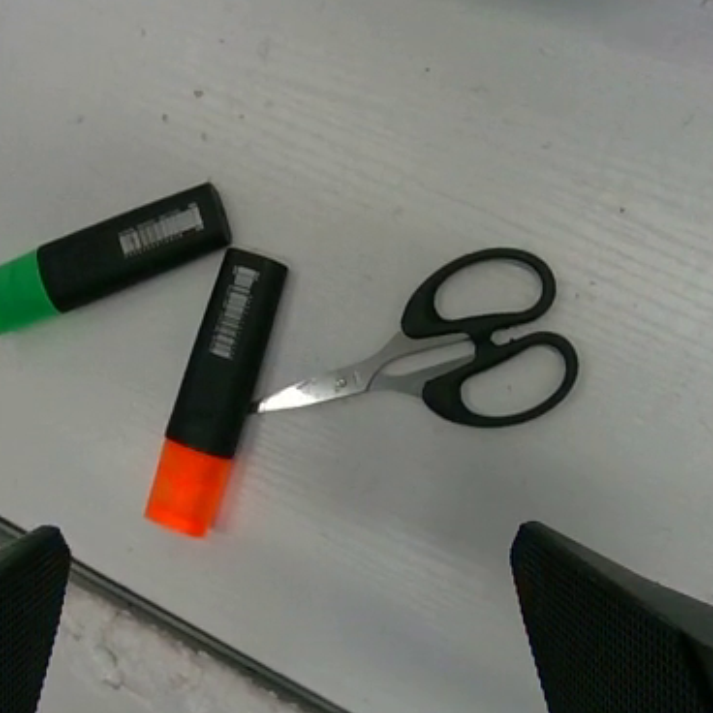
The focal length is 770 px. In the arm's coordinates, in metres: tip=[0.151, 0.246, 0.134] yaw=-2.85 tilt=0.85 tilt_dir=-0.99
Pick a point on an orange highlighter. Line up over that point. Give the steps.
Orange highlighter: at (231, 345)
Going straight down, the gripper lands at: (404, 462)
Gap right in the picture ≈ -0.059 m
Gap up in the picture ≈ 0.042 m
Picture right, in the arm's axes = (cos(yaw), sin(yaw)) = (cos(-2.85), sin(-2.85)) = (-0.958, -0.287)
Picture up, in the arm's axes = (-sin(yaw), cos(yaw)) = (0.287, -0.958)
Move = gap right × picture right + gap up × picture up = -0.059 × (-0.958, -0.287) + 0.042 × (0.287, -0.958) = (0.069, -0.023) m
New position = tip + move = (0.151, 0.246) + (0.069, -0.023) = (0.220, 0.223) m
Distance to move = √(0.069² + (-0.023)²) = 0.073 m
Lined up before moving (within 0.02 m)? 0.073 ≥ 0.02, so no
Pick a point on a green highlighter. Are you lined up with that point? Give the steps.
Green highlighter: at (179, 229)
Going straight down, the gripper lands at: (404, 462)
Gap right in the picture ≈ -0.079 m
Gap up in the picture ≈ 0.083 m
Picture right, in the arm's axes = (cos(yaw), sin(yaw)) = (cos(-2.85), sin(-2.85)) = (-0.958, -0.287)
Picture up, in the arm's axes = (-sin(yaw), cos(yaw)) = (0.287, -0.958)
Move = gap right × picture right + gap up × picture up = -0.079 × (-0.958, -0.287) + 0.083 × (0.287, -0.958) = (0.100, -0.057) m
New position = tip + move = (0.151, 0.246) + (0.100, -0.057) = (0.251, 0.189) m
Distance to move = √(0.100² + (-0.057)²) = 0.115 m
Lined up (within 0.02 m)? 0.115 ≥ 0.02, so no
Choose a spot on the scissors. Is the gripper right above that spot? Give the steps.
Scissors: at (429, 332)
Going straight down, the gripper lands at: (404, 462)
Gap right in the picture ≈ 0.008 m
Gap up in the picture ≈ 0.045 m
Picture right, in the arm's axes = (cos(yaw), sin(yaw)) = (cos(-2.85), sin(-2.85)) = (-0.958, -0.287)
Picture up, in the arm's axes = (-sin(yaw), cos(yaw)) = (0.287, -0.958)
Move = gap right × picture right + gap up × picture up = 0.008 × (-0.958, -0.287) + 0.045 × (0.287, -0.958) = (0.005, -0.045) m
New position = tip + move = (0.151, 0.246) + (0.005, -0.045) = (0.156, 0.201) m
Distance to move = √(0.005² + (-0.045)²) = 0.045 m
Lined up (within 0.02 m)? 0.045 ≥ 0.02, so no
